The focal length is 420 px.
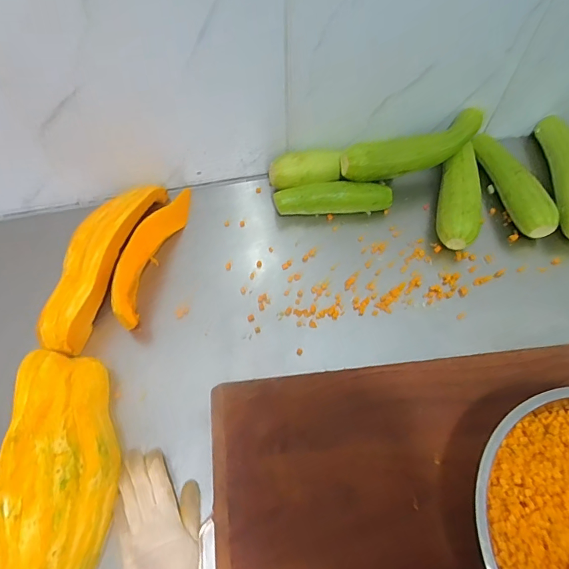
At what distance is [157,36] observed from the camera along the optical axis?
0.572 metres

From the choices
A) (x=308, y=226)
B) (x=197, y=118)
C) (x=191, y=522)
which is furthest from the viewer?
(x=308, y=226)

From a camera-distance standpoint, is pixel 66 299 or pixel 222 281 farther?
pixel 222 281

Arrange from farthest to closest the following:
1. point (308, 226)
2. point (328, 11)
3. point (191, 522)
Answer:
point (308, 226) > point (328, 11) > point (191, 522)

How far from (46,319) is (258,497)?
402 mm

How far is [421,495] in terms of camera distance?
1.762 feet

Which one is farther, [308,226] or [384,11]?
[308,226]

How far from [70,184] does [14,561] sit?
57.5 cm

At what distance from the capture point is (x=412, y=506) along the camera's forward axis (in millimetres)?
532

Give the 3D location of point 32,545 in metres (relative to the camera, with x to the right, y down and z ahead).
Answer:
(-0.282, 0.292, 0.462)

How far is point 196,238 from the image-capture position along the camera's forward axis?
75.9 centimetres

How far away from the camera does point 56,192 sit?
2.492ft

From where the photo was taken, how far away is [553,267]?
737 mm

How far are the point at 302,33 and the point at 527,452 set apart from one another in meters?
0.636

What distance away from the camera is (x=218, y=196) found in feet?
2.655

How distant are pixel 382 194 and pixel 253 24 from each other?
0.340 metres

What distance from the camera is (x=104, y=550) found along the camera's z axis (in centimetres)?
52.4

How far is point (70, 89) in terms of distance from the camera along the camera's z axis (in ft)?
1.961

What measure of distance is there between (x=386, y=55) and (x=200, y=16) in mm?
302

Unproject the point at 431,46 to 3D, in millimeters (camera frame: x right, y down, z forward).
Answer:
(242, -392, 693)

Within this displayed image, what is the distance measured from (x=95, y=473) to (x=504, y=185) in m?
0.823

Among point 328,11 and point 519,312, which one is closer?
point 328,11

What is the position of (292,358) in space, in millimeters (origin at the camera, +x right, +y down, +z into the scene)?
(13, 115, 651)
